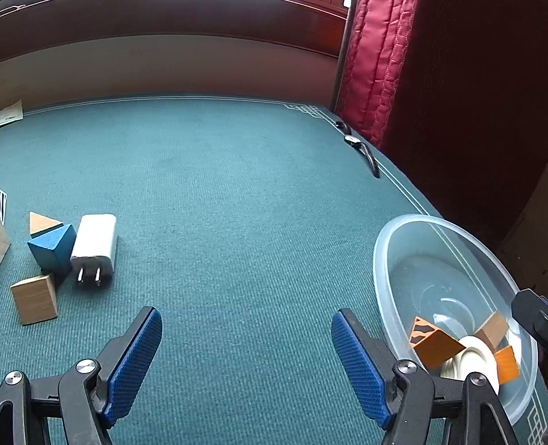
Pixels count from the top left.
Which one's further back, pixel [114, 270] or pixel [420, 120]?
Pixel [420, 120]
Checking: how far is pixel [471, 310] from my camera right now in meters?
Around 0.257 metres
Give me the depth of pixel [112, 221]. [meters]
Around 0.184 metres
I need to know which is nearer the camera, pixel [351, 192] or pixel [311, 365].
Pixel [311, 365]
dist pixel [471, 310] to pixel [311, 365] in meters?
Around 0.240 metres
